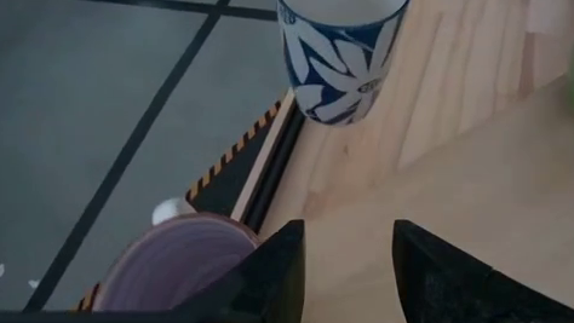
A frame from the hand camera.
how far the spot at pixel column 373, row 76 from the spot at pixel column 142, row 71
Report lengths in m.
2.05
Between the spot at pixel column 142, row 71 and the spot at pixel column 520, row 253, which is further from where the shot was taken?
spot at pixel column 142, row 71
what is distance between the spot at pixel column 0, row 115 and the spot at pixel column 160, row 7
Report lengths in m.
1.02
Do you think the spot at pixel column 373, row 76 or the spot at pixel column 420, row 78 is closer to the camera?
spot at pixel column 373, row 76
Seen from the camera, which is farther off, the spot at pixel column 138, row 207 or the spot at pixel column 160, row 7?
spot at pixel column 160, row 7
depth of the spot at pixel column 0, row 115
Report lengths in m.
2.17
